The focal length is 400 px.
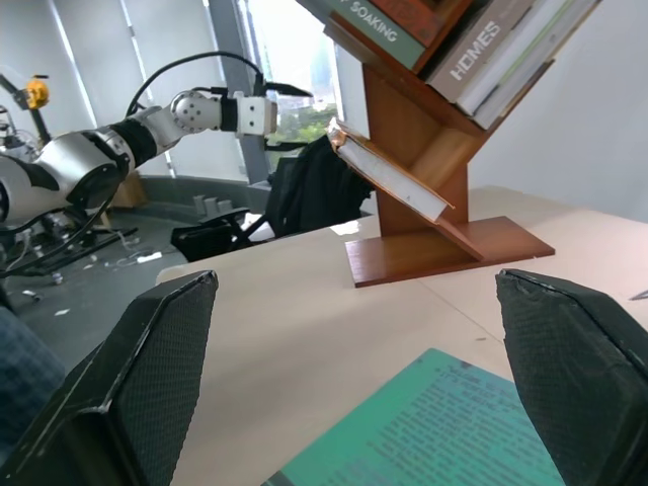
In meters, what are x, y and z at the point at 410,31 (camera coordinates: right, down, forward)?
(0.097, -0.225, 0.418)

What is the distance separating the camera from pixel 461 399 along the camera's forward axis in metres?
0.300

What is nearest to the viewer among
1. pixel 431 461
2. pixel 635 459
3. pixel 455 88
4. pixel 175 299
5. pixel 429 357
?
pixel 635 459

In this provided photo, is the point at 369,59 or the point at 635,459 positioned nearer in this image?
the point at 635,459

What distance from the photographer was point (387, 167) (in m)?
0.416

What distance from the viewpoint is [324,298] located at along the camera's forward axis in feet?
1.726

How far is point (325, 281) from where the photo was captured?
56.9 cm

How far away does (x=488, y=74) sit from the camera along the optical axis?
17.12 inches

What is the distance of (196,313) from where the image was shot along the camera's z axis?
8.7 centimetres

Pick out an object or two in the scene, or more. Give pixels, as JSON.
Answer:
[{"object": "bookshelf", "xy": [417, 255]}]

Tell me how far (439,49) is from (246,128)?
26.0 cm

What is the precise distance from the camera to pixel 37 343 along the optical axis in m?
0.719

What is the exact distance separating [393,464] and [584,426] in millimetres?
225

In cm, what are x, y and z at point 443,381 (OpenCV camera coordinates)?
(10.1, 11.1, 31.9)

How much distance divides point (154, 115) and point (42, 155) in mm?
140

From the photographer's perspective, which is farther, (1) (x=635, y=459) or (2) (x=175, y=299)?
(2) (x=175, y=299)

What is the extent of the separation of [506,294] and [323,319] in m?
0.395

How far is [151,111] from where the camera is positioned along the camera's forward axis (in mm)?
498
